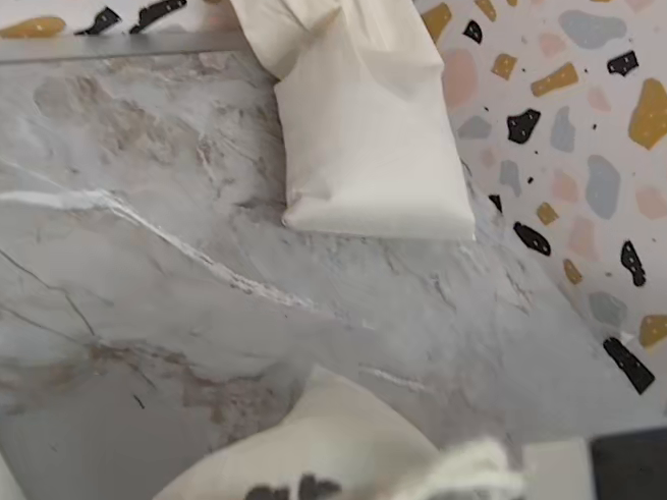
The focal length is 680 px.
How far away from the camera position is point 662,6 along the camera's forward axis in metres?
0.64

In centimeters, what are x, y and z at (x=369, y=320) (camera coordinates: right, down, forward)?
(2.4, 4.4, 51.4)

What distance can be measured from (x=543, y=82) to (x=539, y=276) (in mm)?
192

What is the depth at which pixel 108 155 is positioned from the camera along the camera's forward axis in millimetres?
448

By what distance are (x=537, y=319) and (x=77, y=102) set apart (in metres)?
0.43

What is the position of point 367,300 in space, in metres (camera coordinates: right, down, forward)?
(0.024, 0.032, 0.522)

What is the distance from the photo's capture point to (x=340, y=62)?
528 mm

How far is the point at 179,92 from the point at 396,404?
26.9cm

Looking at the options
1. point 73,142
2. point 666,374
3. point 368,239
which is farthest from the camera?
point 666,374

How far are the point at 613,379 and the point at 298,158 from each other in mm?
365

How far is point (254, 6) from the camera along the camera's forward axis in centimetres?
55.5

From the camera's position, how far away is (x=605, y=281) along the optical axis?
0.75 m

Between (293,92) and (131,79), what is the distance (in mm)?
127

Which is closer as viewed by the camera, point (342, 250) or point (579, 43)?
point (342, 250)

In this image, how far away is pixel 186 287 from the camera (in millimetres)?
431

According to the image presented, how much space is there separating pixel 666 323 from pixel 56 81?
614 millimetres

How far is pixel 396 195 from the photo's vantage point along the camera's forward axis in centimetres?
52.2

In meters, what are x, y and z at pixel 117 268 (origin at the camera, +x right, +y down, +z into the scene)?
(-0.130, 0.008, 0.410)

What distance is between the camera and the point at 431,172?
53.9 centimetres

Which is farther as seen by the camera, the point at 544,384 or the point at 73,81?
the point at 544,384

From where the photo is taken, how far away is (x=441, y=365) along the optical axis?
536mm

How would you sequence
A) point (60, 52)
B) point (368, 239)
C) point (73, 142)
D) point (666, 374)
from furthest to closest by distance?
1. point (666, 374)
2. point (368, 239)
3. point (60, 52)
4. point (73, 142)

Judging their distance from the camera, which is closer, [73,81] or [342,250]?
[73,81]
